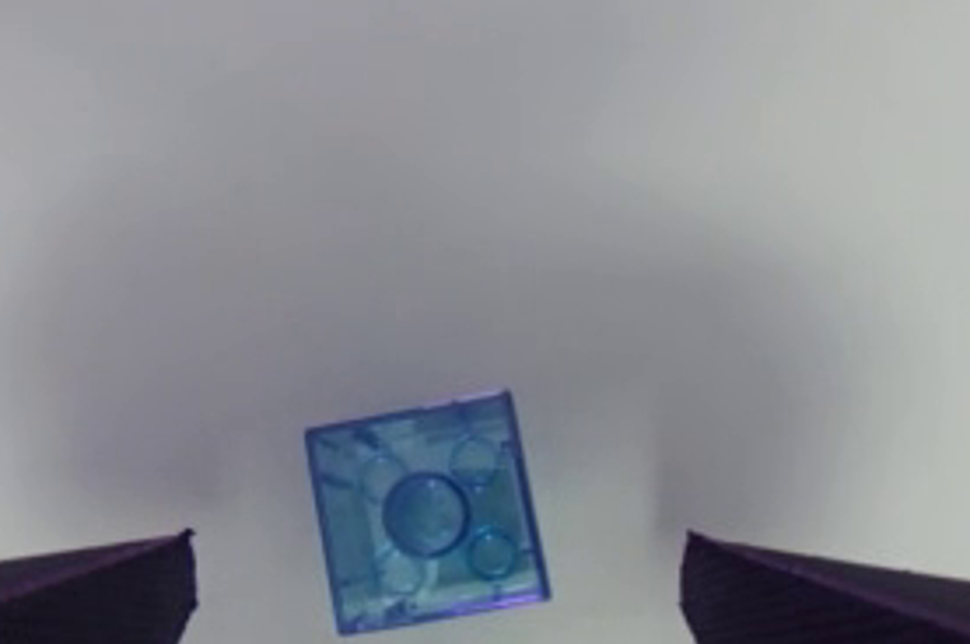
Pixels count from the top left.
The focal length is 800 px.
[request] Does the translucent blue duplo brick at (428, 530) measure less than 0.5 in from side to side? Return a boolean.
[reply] false
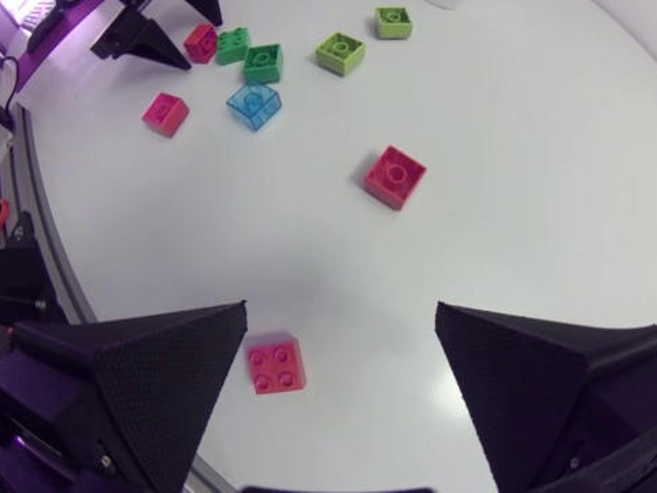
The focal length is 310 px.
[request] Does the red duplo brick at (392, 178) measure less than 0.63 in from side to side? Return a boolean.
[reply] false
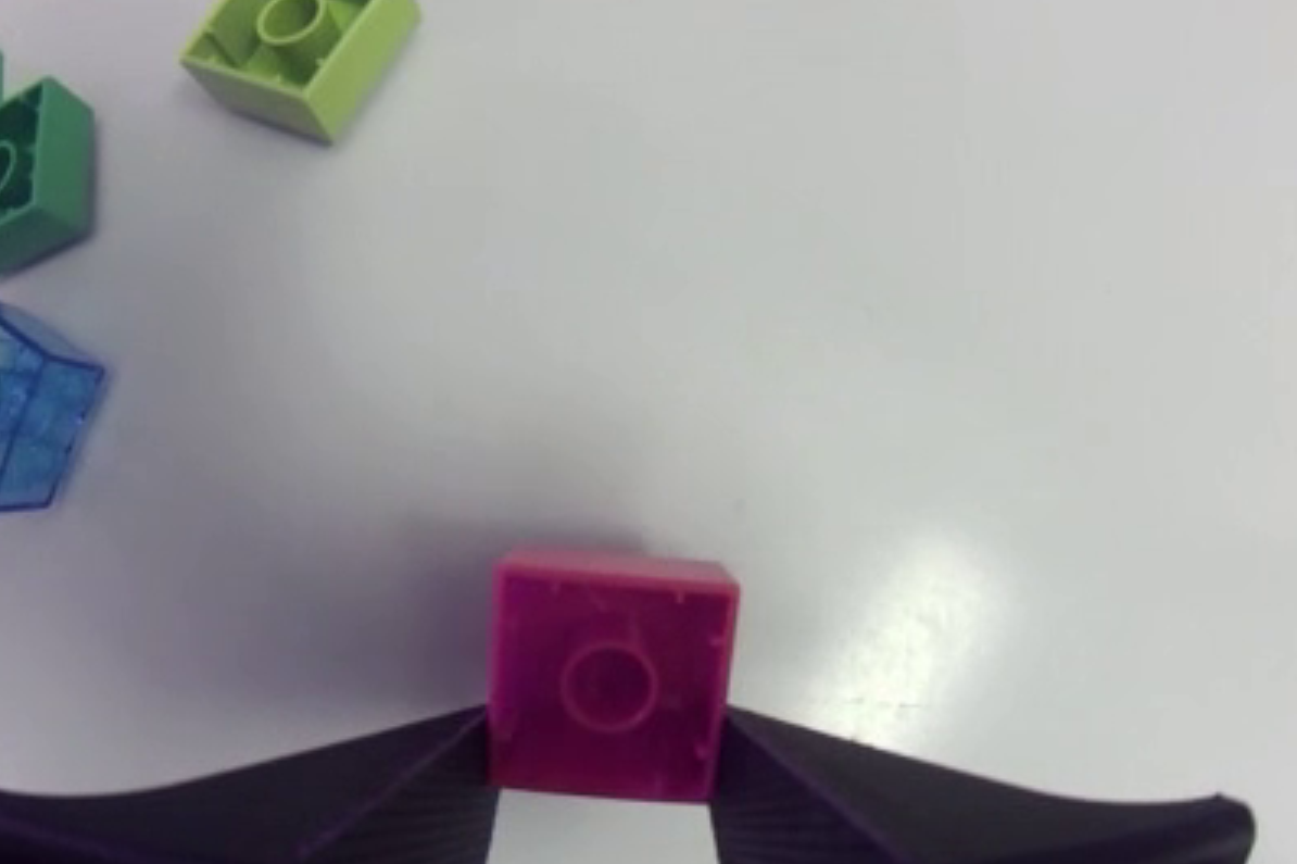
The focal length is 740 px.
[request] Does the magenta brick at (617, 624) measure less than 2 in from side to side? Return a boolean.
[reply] true
